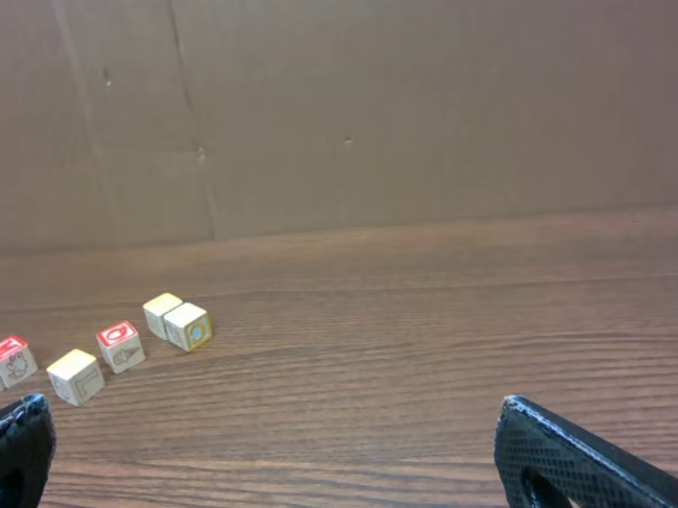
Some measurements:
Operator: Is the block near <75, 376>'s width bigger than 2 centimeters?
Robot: Yes.
